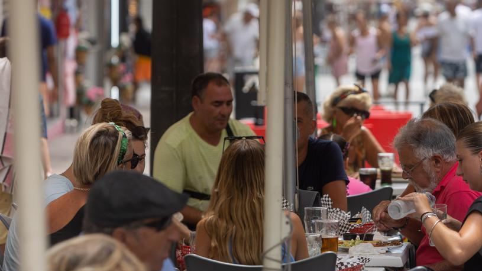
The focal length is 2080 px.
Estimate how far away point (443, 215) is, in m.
9.500
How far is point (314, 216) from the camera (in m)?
10.297
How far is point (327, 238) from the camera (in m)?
9.961
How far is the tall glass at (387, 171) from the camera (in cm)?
1517.2
